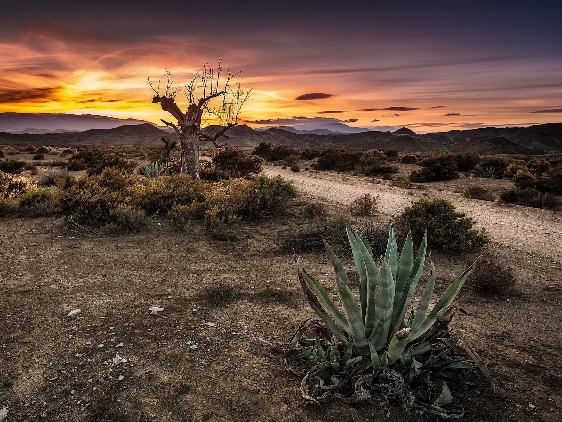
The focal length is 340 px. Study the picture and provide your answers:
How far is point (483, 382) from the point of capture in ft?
9.87

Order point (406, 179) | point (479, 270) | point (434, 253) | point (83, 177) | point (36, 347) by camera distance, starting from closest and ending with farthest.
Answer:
point (36, 347), point (479, 270), point (434, 253), point (83, 177), point (406, 179)

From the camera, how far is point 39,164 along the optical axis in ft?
78.7

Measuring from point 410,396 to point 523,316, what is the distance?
2.84m

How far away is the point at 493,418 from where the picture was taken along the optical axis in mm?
2614

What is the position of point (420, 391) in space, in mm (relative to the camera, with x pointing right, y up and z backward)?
(1132, -1464, -2738)

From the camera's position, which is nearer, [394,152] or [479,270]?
[479,270]

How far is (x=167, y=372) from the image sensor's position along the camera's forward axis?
3151 millimetres

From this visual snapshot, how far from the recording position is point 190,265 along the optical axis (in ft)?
19.7

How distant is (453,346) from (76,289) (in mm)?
4838

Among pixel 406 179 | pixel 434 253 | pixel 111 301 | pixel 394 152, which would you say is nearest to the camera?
pixel 111 301

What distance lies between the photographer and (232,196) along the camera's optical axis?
912cm

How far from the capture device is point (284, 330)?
3961 mm

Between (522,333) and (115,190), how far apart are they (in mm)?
9574

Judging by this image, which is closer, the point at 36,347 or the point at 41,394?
the point at 41,394

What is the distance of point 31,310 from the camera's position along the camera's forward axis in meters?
4.21

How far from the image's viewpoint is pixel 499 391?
2.92 meters

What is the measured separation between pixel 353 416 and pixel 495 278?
3761mm

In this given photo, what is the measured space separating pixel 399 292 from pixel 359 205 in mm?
7773

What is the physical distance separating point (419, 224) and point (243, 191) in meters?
4.82

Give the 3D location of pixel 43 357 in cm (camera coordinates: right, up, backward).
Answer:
(-236, -145, -332)

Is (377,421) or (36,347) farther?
(36,347)

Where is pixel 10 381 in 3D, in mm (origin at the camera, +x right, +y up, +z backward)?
(-2419, -1519, -2981)
